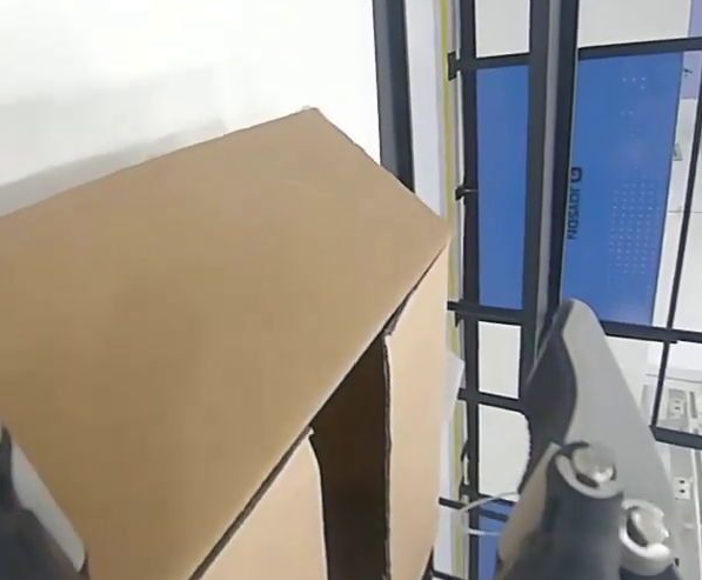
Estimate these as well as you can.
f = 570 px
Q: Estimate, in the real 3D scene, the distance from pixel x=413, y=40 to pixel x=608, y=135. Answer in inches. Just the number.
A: 41.5
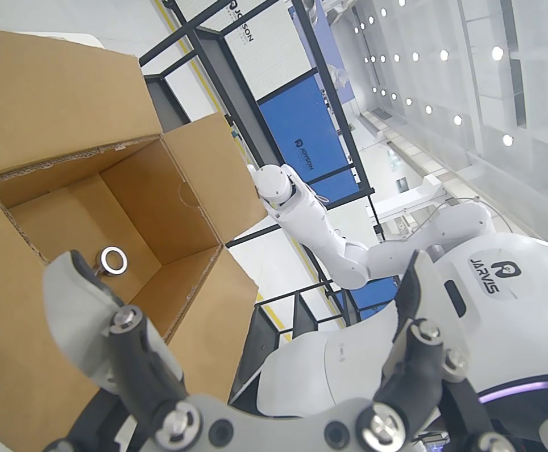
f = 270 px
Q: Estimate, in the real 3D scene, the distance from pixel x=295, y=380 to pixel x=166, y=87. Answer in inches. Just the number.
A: 52.4
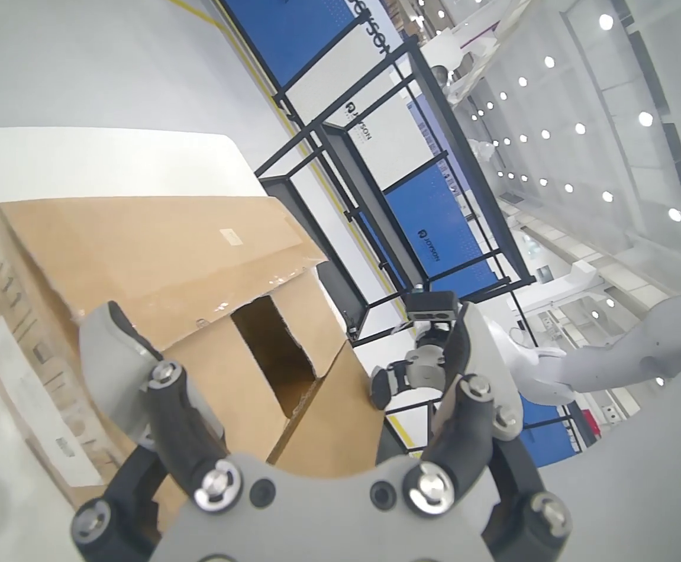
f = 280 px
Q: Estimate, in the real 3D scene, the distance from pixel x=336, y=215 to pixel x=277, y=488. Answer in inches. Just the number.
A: 117.8
